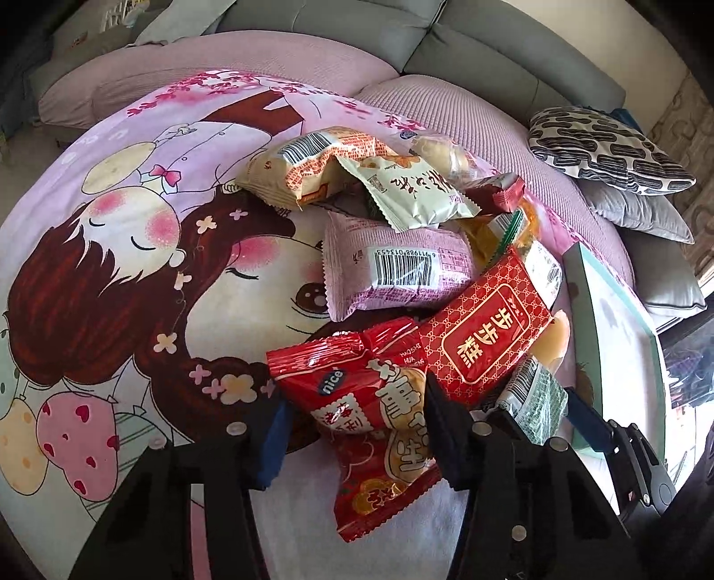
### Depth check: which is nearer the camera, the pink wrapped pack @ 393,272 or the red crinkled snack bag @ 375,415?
The red crinkled snack bag.

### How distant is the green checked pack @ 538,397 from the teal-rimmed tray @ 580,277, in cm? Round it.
Approx. 17 centimeters.

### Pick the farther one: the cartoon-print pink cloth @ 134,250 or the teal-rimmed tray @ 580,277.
The teal-rimmed tray.

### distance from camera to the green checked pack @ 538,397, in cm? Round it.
Approx. 13 centimeters.

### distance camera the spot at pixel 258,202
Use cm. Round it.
Approx. 16 centimeters.

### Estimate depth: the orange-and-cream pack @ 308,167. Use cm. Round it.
Approx. 13 centimeters.

